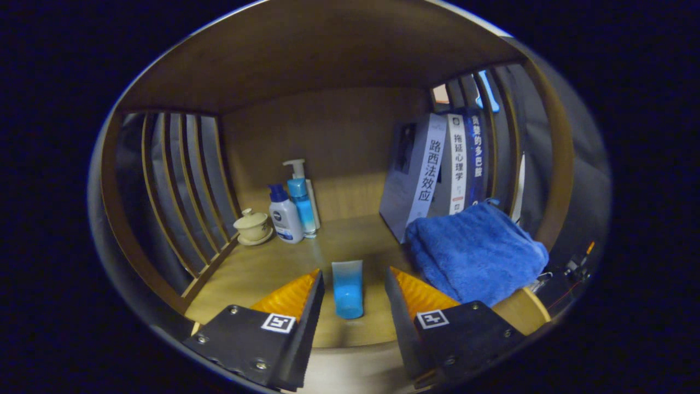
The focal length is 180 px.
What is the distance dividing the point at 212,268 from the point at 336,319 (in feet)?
0.844

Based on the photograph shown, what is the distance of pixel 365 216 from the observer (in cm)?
43.1

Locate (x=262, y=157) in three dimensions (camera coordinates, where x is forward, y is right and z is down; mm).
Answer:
(361, -211, -123)

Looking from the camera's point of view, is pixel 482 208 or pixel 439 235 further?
pixel 482 208

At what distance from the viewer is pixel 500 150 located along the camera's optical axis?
199 mm

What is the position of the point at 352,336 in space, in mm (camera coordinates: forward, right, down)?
(140, -2, 161)

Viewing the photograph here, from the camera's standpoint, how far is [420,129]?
0.253 meters

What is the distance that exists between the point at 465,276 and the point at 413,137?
25.9cm

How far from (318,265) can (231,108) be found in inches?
17.27

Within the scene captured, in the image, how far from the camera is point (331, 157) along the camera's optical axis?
0.382 m

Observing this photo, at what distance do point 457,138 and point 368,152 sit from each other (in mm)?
204

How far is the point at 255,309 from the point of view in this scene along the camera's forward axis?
73mm

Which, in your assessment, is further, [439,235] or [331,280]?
[331,280]

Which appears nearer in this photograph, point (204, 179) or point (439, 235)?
point (439, 235)

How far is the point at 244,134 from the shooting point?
333 millimetres

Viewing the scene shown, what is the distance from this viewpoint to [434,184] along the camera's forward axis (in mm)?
261

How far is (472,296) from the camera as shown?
118mm
